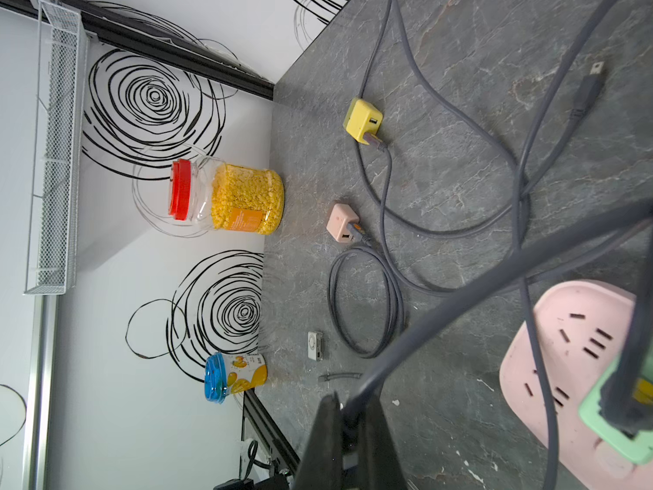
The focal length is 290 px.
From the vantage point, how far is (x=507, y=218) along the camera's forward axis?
0.23 m

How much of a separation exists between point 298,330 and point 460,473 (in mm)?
341

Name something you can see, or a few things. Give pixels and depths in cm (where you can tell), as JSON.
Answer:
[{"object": "green charger", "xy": [609, 435]}, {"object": "grey cable", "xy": [519, 265]}, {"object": "pink power strip", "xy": [574, 345], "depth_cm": 16.1}]

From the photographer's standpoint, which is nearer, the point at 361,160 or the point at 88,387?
the point at 361,160

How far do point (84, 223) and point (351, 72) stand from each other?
1.923ft

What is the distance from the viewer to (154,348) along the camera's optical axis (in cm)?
68.6

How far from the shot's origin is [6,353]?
1.871ft

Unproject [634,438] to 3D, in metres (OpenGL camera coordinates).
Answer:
(0.125, -0.073, -0.108)

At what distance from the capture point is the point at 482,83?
0.824 ft

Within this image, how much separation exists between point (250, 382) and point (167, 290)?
272 millimetres

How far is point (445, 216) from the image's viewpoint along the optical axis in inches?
10.93

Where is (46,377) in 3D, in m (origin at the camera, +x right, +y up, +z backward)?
(-0.511, -0.226, -0.583)

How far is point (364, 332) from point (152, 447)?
0.62 metres

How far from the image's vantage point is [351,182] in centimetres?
42.1

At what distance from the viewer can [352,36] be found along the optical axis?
0.44 meters

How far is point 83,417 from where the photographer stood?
0.63 meters

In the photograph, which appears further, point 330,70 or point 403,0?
point 330,70

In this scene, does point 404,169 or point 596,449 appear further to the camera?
point 404,169
